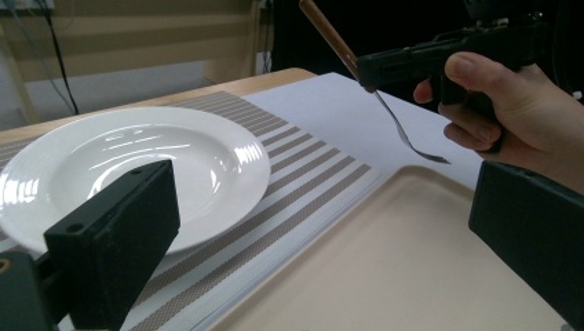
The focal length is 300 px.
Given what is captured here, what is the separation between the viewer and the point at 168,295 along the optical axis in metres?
0.204

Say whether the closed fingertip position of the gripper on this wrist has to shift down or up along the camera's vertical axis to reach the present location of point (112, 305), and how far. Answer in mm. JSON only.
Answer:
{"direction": "down", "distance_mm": 27}

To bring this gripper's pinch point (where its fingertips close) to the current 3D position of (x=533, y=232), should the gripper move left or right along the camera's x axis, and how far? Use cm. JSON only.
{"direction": "right", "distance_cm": 5.2}

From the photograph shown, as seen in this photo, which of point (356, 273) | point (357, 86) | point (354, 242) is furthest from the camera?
point (357, 86)

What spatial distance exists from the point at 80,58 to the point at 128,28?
24.7cm

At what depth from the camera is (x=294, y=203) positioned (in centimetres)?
29.7

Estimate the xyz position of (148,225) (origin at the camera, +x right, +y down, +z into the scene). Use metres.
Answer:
(-0.036, 0.015, 0.075)

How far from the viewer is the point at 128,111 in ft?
1.077

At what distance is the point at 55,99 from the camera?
57.05 inches

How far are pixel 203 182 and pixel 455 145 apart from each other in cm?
37.1

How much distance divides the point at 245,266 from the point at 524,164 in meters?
0.256

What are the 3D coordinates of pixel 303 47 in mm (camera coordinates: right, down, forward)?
(59, -594, 1503)

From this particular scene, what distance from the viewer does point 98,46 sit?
127.5 centimetres

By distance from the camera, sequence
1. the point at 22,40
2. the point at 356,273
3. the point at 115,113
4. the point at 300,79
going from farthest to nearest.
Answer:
the point at 22,40 > the point at 300,79 > the point at 115,113 > the point at 356,273

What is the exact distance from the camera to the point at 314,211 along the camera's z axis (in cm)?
29.3

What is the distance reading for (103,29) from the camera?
1.266 m

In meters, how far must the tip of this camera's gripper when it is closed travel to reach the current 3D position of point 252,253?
0.154

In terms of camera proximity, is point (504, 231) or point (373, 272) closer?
point (504, 231)

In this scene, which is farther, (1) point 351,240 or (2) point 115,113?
(2) point 115,113

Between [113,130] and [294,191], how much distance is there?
0.646ft

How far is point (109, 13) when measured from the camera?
1.258m

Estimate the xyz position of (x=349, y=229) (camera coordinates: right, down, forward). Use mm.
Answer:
(52, 59, 274)

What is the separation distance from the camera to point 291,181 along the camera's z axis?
32.6 cm

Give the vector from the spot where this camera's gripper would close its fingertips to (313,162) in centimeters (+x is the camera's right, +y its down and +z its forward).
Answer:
(1.6, -0.6, 25.2)

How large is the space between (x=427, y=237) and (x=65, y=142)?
349 millimetres

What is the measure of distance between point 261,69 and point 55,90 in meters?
1.163
